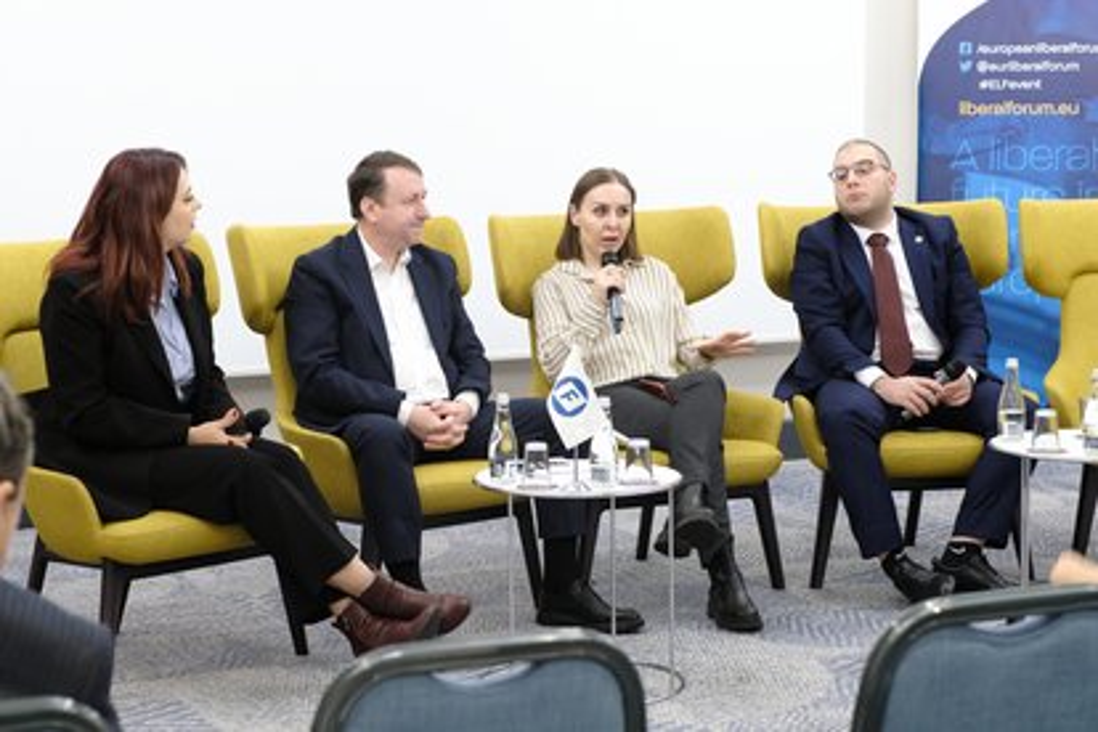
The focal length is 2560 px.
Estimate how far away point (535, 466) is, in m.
5.87
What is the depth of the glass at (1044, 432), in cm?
635.9
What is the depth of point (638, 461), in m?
5.91
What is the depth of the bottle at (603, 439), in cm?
591.0
